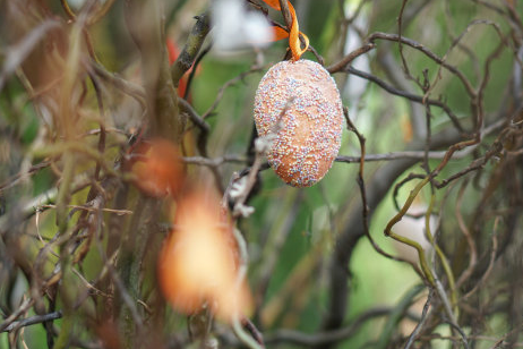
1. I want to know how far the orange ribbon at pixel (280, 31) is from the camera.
approximately 473 mm
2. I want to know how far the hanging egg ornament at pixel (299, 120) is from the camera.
approximately 453 mm
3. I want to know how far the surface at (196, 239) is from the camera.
approximately 500 mm
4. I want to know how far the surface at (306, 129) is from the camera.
approximately 454 mm
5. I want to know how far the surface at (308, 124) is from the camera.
approximately 455 mm
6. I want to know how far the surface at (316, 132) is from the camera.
approximately 456 mm
